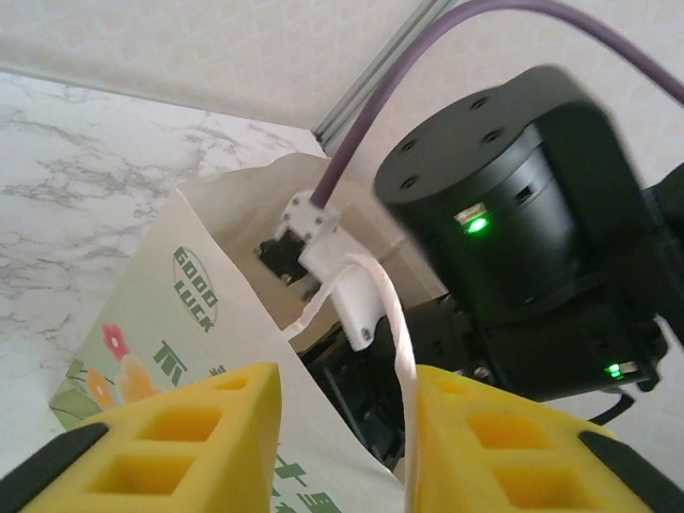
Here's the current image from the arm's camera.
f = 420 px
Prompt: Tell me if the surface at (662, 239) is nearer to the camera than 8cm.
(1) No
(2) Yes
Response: (1)

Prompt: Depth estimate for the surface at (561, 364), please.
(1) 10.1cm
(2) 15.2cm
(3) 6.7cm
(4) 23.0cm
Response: (2)

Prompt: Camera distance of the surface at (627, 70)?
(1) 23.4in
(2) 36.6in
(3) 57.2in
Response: (1)

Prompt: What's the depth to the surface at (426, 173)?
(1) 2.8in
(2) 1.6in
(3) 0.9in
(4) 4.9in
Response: (4)

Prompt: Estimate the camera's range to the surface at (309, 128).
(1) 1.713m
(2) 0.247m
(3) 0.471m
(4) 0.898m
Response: (4)

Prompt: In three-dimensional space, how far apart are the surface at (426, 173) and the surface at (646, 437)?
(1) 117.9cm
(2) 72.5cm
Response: (2)

